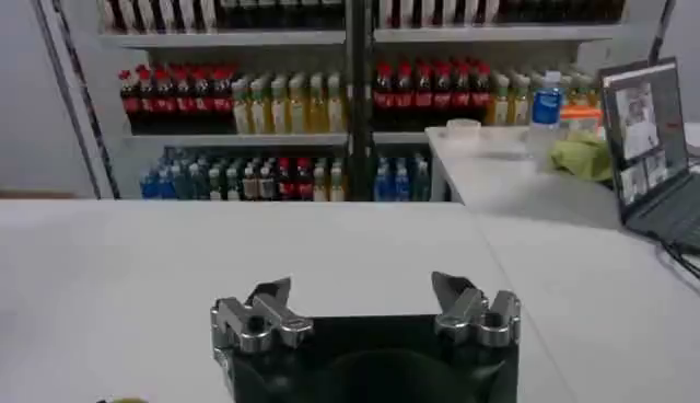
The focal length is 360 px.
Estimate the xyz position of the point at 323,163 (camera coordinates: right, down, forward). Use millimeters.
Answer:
(-130, -186, 1511)

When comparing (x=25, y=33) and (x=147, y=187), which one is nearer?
(x=147, y=187)

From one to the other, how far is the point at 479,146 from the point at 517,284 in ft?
2.080

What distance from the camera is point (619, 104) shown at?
1.961 ft

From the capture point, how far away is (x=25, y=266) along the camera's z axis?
1.675 feet

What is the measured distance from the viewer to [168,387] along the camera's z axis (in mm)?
335

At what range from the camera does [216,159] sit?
1604 mm

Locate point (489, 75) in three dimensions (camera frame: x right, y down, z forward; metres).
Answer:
(0.509, -0.502, 1.359)

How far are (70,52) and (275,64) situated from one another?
726 mm

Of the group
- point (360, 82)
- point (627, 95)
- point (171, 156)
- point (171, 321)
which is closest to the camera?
point (171, 321)

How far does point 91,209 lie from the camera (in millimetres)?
675

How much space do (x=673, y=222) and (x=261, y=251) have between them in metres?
0.657

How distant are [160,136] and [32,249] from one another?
0.937 meters

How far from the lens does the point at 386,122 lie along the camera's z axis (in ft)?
4.539

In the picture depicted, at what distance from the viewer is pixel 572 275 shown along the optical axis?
1.582ft

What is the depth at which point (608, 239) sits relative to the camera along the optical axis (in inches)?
22.15

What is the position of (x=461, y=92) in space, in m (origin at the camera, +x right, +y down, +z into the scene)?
(0.392, -0.426, 1.329)

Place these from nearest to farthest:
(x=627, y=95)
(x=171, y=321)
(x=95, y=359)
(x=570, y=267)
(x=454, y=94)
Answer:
1. (x=95, y=359)
2. (x=171, y=321)
3. (x=570, y=267)
4. (x=627, y=95)
5. (x=454, y=94)

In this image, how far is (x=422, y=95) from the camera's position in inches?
52.72

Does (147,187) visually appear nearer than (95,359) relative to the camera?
No

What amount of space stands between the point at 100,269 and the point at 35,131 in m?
2.201

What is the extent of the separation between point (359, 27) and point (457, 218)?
80.4 centimetres
